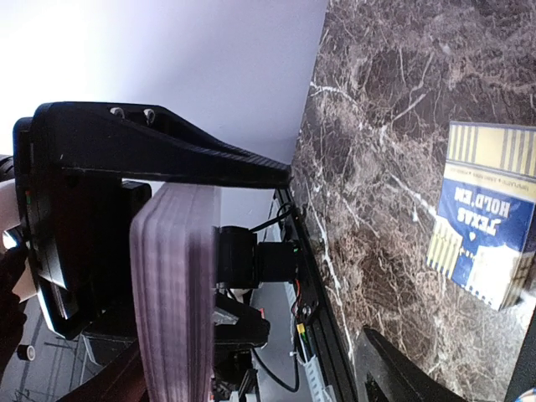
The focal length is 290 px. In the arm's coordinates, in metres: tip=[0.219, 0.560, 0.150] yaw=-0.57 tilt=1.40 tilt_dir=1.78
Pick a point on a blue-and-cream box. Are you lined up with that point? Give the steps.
Blue-and-cream box: pixel (482, 243)
Going straight down, the gripper lands at: (486, 307)
Error right in the image: about 0.015 m
Error up in the image: about 0.037 m
Image right, in the arm's axes = (cos(yaw), sin(yaw)) = (cos(-0.57), sin(-0.57)) = (0.842, -0.540)
Image up, in the arm's axes = (-sin(yaw), cos(yaw)) = (0.540, 0.842)
Move = error right * image right + error up * image up = 0.015 * (0.842, -0.540) + 0.037 * (0.540, 0.842) = (0.033, 0.023) m
New position = tip + move = (0.219, 0.560) + (0.033, 0.023) = (0.252, 0.583) m
Distance to move = sqrt(0.033^2 + 0.023^2) = 0.040 m
Lined up (within 0.02 m)? 0.040 >= 0.02, so no
